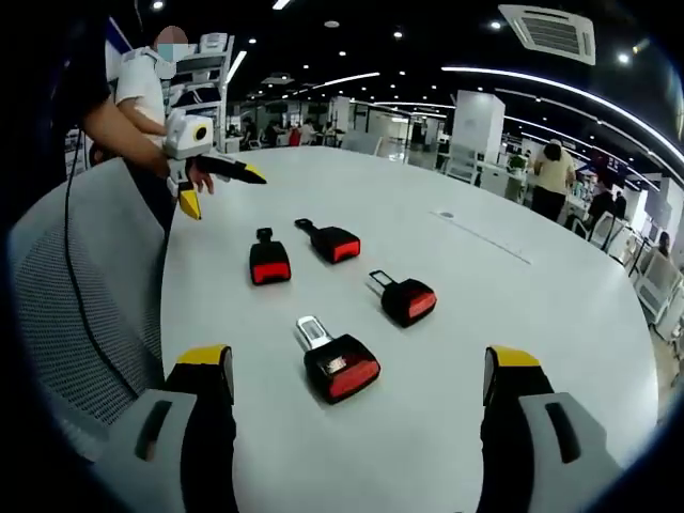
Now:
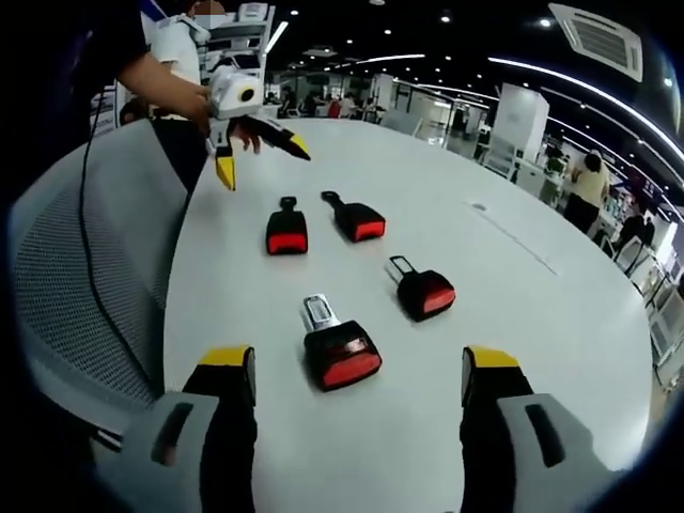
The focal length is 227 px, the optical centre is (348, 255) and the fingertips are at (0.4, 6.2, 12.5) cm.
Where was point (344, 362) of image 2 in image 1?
[345, 372]
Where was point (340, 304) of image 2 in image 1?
[330, 321]
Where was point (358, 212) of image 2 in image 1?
[333, 235]
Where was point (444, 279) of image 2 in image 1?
[423, 285]
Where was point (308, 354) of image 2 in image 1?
[309, 371]
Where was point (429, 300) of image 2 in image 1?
[412, 306]
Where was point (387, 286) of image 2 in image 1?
[371, 300]
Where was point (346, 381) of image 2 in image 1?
[351, 390]
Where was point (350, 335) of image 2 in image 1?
[346, 347]
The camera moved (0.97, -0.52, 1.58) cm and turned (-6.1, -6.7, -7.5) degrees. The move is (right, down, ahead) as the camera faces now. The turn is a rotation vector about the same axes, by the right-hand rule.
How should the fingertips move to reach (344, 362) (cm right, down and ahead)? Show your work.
In image 1: (345, 372)
Lens distortion: too large to triangulate
Estimated depth ≈ 15.6 cm
Right of the camera ≈ -0.3 cm
Down from the camera ≈ 7.9 cm
From the fingertips = (right, down, depth) - fingertips = (-0.3, 7.9, 15.6) - (0.4, 6.2, 12.5) = (-0.7, 1.7, 3.1) cm
Is that point where the fingertips would close? no
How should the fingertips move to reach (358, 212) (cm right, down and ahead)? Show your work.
In image 1: (333, 235)
Lens distortion: small
Corrected for the turn = (333, 235) rotated by (6.1, 6.7, 7.5) degrees = (364, 210)
Shift in x = 364 - 358 = 6 px, too small to triangulate
Estimated depth ≈ 32.6 cm
Right of the camera ≈ 1.4 cm
Down from the camera ≈ -6.4 cm
From the fingertips = (right, down, depth) - fingertips = (1.4, -6.4, 32.6) - (0.4, 6.2, 12.5) = (1.0, -12.6, 20.1) cm
Is that point where the fingertips would close? no
